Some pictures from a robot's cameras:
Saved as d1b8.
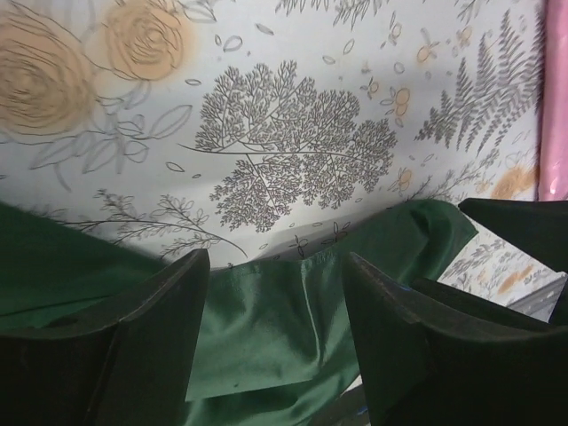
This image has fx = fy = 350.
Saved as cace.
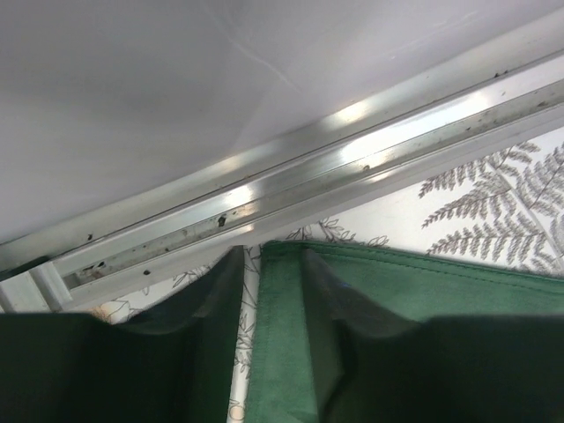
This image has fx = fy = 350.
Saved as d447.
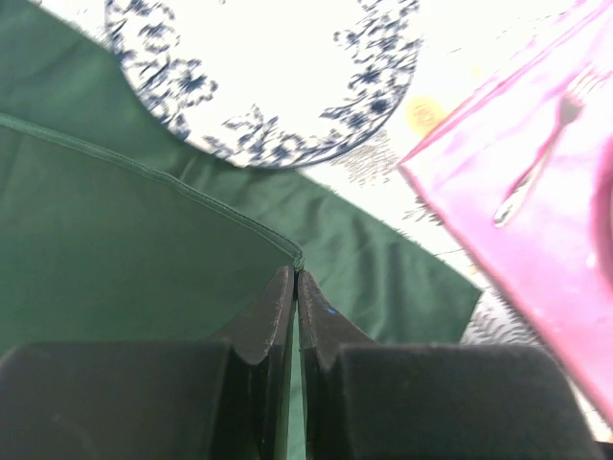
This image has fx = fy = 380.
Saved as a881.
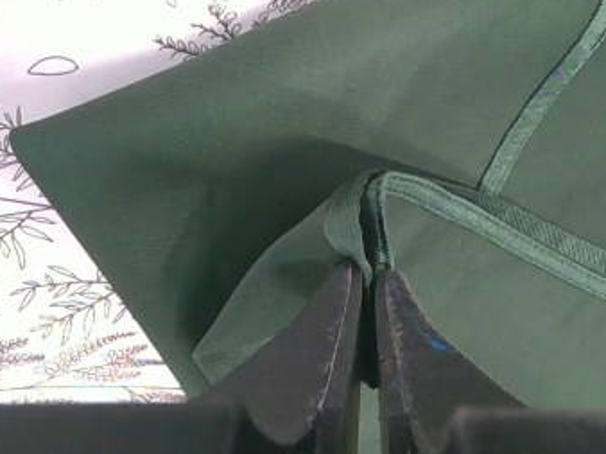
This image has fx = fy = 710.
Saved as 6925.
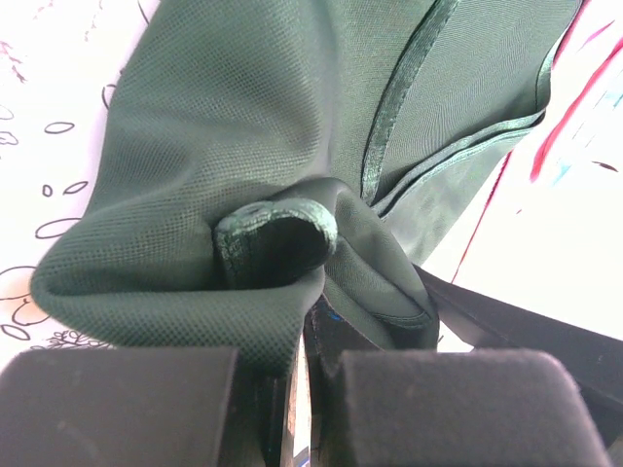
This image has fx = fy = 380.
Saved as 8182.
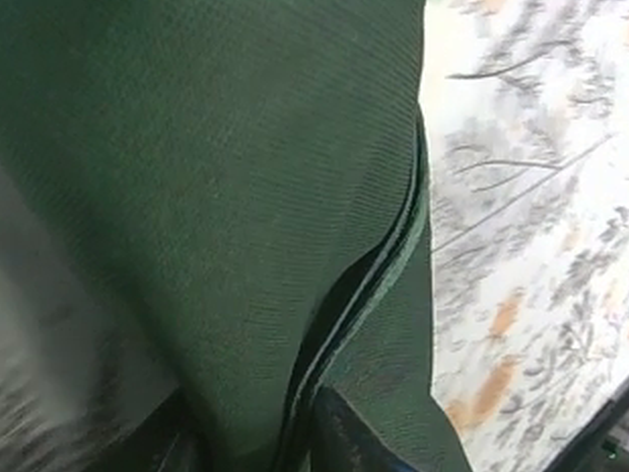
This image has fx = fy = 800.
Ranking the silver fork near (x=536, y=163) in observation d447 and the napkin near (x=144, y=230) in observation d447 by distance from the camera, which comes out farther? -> the silver fork
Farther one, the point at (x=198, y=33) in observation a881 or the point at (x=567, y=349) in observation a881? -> the point at (x=567, y=349) in observation a881
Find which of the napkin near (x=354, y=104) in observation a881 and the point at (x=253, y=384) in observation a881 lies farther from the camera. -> the napkin near (x=354, y=104) in observation a881
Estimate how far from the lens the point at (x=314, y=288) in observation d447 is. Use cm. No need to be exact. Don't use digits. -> twelve centimetres
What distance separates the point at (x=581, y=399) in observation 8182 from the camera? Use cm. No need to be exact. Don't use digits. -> forty-four centimetres
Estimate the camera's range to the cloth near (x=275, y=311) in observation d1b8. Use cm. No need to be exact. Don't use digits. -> twenty-one centimetres
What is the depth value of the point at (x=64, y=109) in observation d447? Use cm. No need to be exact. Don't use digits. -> twenty-six centimetres
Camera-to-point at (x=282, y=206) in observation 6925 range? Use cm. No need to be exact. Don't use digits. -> ten centimetres
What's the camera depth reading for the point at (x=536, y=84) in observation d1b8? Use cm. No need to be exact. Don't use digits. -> twenty-six centimetres
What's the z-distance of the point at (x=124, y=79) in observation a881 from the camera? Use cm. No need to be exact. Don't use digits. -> eighteen centimetres
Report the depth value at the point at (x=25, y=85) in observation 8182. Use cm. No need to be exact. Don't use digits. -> seven centimetres
